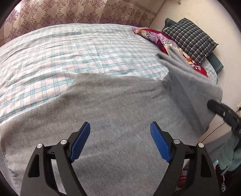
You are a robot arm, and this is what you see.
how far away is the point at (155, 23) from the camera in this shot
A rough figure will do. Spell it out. eighty-three centimetres
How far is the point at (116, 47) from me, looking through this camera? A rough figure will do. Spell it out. thirty-four centimetres
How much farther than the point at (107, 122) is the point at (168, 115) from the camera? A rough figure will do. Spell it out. four centimetres
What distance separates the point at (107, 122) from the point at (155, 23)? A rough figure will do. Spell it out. one hundred thirty-one centimetres
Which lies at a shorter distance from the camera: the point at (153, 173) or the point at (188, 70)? the point at (153, 173)
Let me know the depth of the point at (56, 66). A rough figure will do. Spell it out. twenty centimetres
